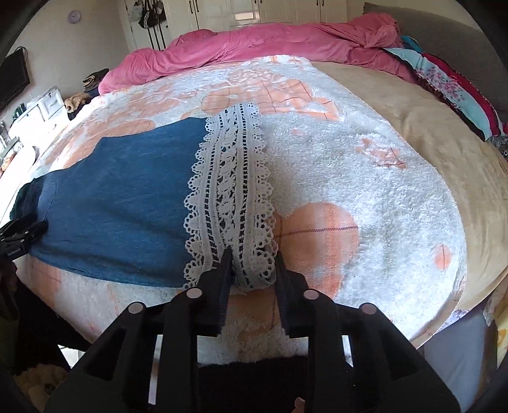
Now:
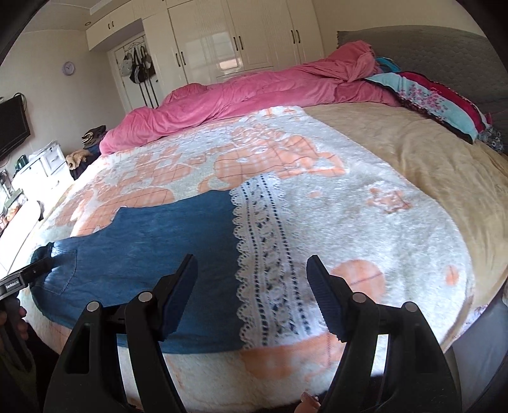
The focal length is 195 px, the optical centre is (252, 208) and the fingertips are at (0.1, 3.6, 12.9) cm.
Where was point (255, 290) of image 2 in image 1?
[206, 224]
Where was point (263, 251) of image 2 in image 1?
[218, 175]
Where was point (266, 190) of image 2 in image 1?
[241, 117]
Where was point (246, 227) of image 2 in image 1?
[209, 149]
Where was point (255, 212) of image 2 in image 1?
[225, 137]
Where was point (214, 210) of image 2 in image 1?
[187, 136]
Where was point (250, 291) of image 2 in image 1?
[200, 223]
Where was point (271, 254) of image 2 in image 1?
[227, 179]
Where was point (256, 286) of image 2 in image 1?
[206, 219]
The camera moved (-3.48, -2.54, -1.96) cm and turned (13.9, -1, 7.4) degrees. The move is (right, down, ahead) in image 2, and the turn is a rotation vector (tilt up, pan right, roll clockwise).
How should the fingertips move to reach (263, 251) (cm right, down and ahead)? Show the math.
In image 1: (218, 175)
Lens distortion: small
Corrected for the turn = (218, 175) rotated by (-13.9, 1, -7.4) degrees = (221, 227)
Parallax in x = 221 - 263 = -42 px
Pixels from centre = 221 - 252 = -31 px
Depth = (focal length * move right - pixels from centre * move ahead) / parallax = (195 * (-3.48) - (-31) * (-1.96)) / (-42) = (-678.6 - 60.76) / (-42) = -739.36 / (-42) = 17.6 cm
Right of the camera = (x - centre x) * depth / focal length = (263 - 252) * 17.6 / 195 = 1.0 cm
Down from the camera = (y - centre y) * depth / focal length = (251 - 208) * 17.6 / 195 = 3.9 cm
Offset = (right, down, depth) - fingertips = (1.0, 3.9, 17.6) - (0.1, 3.6, 12.9) = (0.9, 0.3, 4.7) cm
Would the fingertips close on that exact spot? no
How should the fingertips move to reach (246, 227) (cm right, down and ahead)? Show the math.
In image 1: (209, 149)
Lens distortion: small
Corrected for the turn = (209, 149) rotated by (-13.9, 1, -7.4) degrees = (210, 203)
Parallax in x = 210 - 246 = -36 px
Pixels from centre = 210 - 252 = -42 px
Depth = (focal length * move right - pixels from centre * move ahead) / parallax = (195 * (-3.48) - (-42) * (-1.96)) / (-36) = (-678.6 - 82.32) / (-36) = -760.92 / (-36) = 21.1 cm
Right of the camera = (x - centre x) * depth / focal length = (246 - 252) * 21.1 / 195 = -0.6 cm
Down from the camera = (y - centre y) * depth / focal length = (227 - 208) * 21.1 / 195 = 2.1 cm
Offset = (right, down, depth) - fingertips = (-0.6, 2.1, 21.1) - (0.1, 3.6, 12.9) = (-0.7, -1.5, 8.2) cm
Would the fingertips close on that exact spot? no
